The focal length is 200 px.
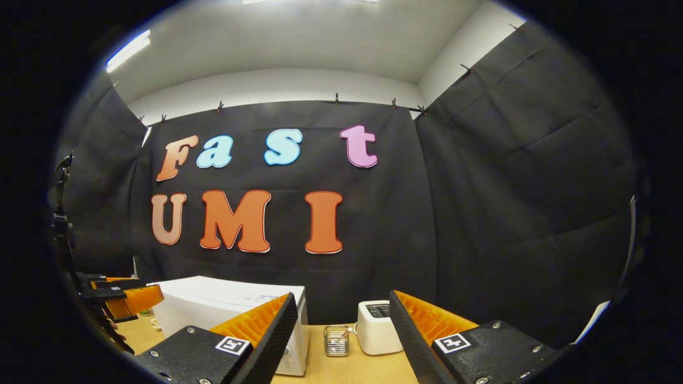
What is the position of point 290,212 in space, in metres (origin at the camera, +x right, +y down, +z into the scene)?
(-0.218, 0.098, 0.813)

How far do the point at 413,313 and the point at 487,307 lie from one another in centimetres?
74.4

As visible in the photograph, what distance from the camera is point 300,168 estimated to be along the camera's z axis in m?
0.893

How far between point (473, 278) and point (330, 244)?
0.628 metres

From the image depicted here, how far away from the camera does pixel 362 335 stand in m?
0.437

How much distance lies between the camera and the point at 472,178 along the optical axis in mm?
726

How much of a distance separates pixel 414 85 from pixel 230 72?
92.05 inches

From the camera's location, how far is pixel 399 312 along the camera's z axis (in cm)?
10.8

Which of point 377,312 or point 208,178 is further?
point 208,178

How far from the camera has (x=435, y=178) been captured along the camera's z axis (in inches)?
37.21

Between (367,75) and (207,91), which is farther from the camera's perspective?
(367,75)

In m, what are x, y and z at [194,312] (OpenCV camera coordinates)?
(-0.353, 0.312, 0.278)

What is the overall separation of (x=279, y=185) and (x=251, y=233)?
26.7cm

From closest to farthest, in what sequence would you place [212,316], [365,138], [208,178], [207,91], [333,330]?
[212,316]
[333,330]
[208,178]
[365,138]
[207,91]

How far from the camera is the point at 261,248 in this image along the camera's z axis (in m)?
0.738

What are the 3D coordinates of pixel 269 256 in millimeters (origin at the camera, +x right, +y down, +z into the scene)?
(-301, 300, 736)

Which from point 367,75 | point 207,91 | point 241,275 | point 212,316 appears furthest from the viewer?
point 367,75

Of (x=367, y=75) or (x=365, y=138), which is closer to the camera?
(x=365, y=138)

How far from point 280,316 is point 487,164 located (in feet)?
2.933

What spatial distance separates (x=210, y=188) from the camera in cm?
79.7

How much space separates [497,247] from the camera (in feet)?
1.759

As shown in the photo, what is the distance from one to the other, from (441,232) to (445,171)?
0.339 m

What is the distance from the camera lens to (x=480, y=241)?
0.618 meters
